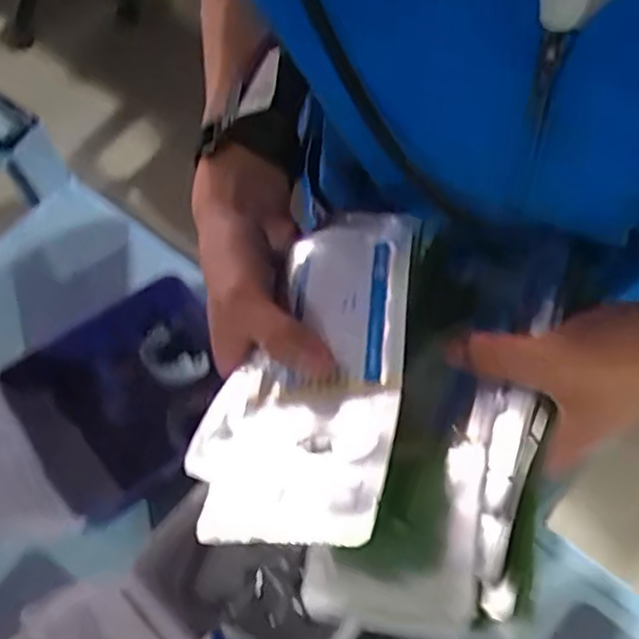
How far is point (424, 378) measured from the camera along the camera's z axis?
13.46 inches

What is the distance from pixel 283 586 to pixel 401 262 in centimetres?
28.6

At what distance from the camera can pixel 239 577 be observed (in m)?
0.518

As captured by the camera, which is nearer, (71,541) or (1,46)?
(71,541)

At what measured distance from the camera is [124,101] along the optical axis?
5.569 ft

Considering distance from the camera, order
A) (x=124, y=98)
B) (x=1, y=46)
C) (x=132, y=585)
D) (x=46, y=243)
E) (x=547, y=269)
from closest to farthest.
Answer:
(x=547, y=269)
(x=132, y=585)
(x=46, y=243)
(x=1, y=46)
(x=124, y=98)

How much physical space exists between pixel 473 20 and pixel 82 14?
5.259 feet

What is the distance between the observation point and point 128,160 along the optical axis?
1.671 m

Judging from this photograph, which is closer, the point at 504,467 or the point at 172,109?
the point at 504,467

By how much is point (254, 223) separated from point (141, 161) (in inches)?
55.43

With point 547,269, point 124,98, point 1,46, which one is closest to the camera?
point 547,269

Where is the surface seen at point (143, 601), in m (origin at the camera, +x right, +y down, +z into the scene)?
(-0.117, 0.187, 0.450)

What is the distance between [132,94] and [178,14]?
10.06 inches

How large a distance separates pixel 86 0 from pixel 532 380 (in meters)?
1.714

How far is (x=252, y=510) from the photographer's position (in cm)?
30.6

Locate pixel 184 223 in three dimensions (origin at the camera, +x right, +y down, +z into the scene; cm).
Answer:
(-33.5, -23.8, 167.8)

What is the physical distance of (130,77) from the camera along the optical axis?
1.717m

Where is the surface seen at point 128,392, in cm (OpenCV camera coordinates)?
(-16.4, 6.3, 58.5)

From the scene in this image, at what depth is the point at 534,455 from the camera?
0.961ft

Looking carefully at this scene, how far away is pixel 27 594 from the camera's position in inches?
21.57

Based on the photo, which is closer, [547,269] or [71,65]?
[547,269]

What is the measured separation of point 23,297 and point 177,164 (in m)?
1.174

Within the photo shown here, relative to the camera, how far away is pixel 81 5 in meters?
1.658
